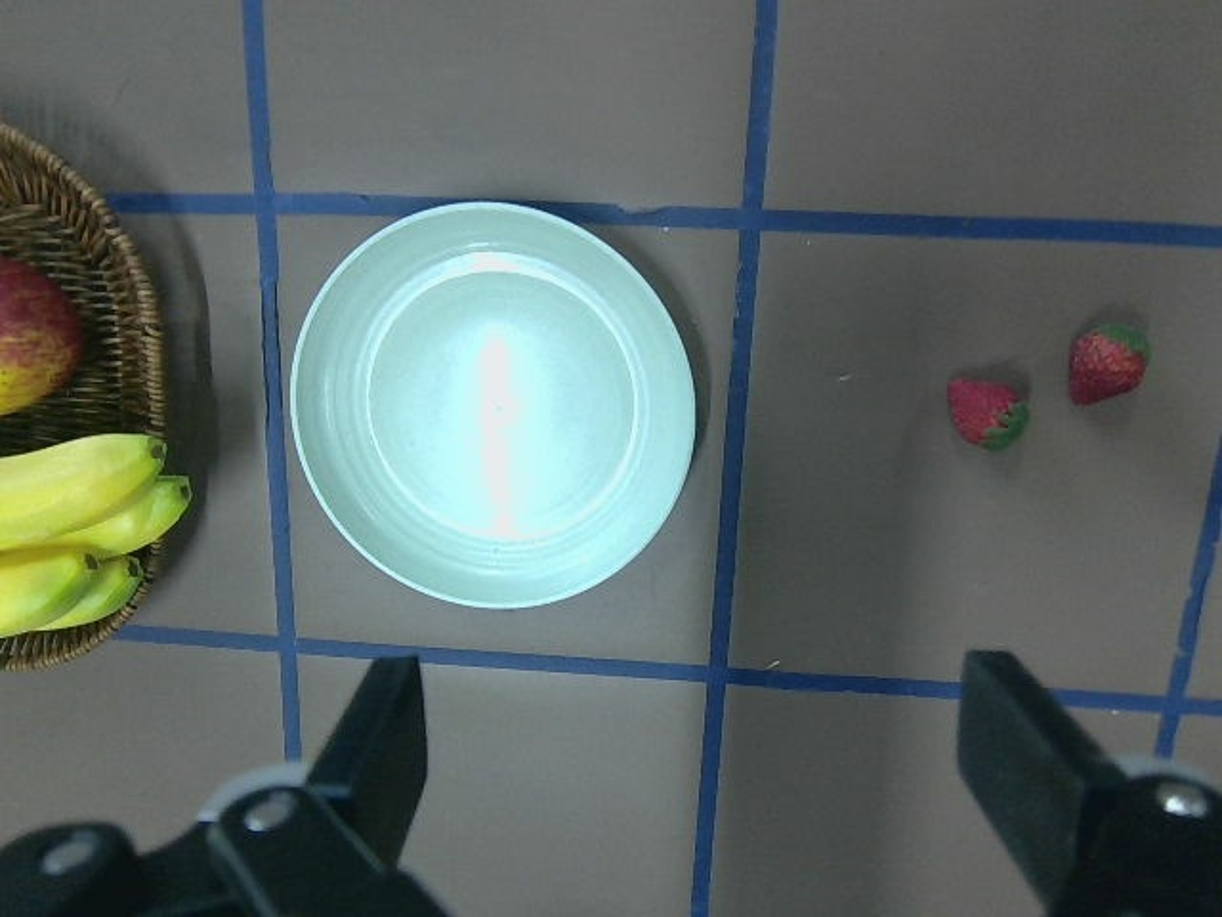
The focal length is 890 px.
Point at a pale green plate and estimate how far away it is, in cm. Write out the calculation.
Pixel: (489, 390)
Edge pixels: (291, 405), (694, 405)
Span in pixels = 694 − 291 = 403 px
Real span ≈ 19.7 cm
Distance from the camera = focal length × real span / span in pixels = 890 × 19.7 / 403 = 43.5 cm
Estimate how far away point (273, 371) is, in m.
0.458
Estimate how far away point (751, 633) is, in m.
0.474
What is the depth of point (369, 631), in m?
0.490
